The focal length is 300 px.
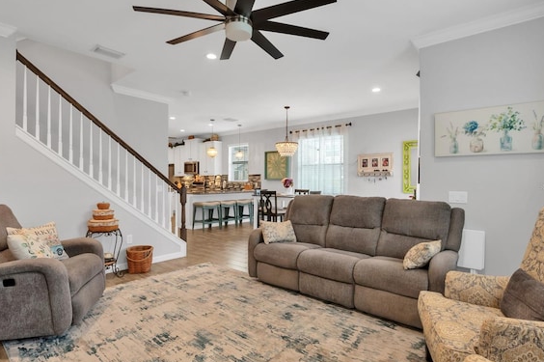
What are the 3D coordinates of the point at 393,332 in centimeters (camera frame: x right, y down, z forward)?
(98, 123, 247)

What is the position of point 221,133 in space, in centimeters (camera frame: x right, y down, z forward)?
(-174, -161, 1037)

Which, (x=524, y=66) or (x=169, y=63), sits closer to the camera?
(x=524, y=66)

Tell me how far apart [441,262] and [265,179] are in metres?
6.87

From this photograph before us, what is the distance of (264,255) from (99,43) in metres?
3.13

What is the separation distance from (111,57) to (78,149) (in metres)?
1.55

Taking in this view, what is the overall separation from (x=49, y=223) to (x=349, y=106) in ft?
18.6

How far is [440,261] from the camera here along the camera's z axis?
99.4 inches

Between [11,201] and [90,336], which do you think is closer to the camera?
[90,336]

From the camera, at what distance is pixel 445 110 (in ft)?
11.0

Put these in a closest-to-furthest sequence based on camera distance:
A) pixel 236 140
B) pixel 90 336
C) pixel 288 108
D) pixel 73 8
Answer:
pixel 90 336
pixel 73 8
pixel 288 108
pixel 236 140

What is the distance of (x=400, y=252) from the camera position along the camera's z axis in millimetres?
3078

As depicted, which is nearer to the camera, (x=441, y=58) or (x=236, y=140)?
(x=441, y=58)

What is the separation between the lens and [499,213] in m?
3.07

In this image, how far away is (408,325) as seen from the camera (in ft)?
8.46

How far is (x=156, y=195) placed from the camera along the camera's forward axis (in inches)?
183

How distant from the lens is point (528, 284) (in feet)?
5.38

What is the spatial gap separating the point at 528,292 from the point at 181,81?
15.6ft

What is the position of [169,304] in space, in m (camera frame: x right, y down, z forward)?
(-1.01, 1.22, 2.95)

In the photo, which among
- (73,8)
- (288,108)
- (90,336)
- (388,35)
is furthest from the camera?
(288,108)

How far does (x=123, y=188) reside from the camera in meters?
4.93

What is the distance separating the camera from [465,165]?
3.27m

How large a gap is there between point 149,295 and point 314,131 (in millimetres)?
5815
